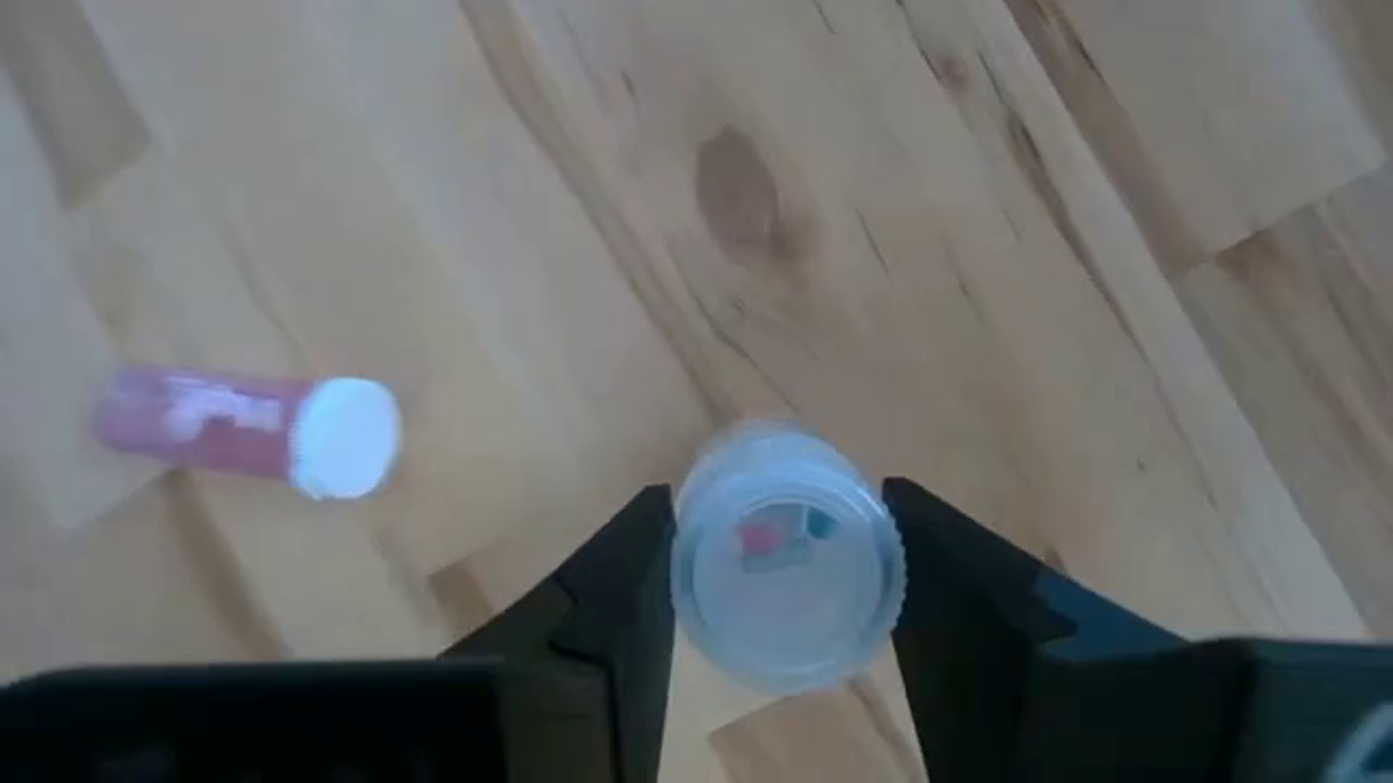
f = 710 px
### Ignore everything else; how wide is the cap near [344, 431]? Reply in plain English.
I'd put it at 23 millimetres.

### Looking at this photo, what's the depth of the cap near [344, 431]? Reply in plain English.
About 156 millimetres from the camera.

